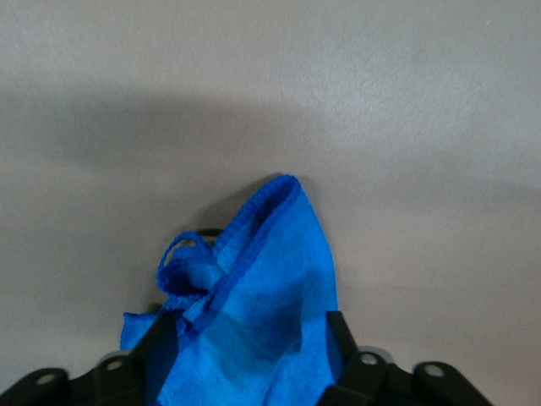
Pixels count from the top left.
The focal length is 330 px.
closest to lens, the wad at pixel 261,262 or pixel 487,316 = The wad at pixel 261,262.
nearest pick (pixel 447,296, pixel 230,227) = Pixel 230,227.
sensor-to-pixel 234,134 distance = 16.5 cm.
